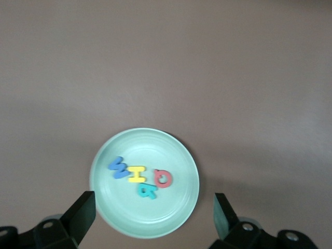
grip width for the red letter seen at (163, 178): 3 cm.
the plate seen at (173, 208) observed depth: 37 cm.
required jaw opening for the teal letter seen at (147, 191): 3 cm.
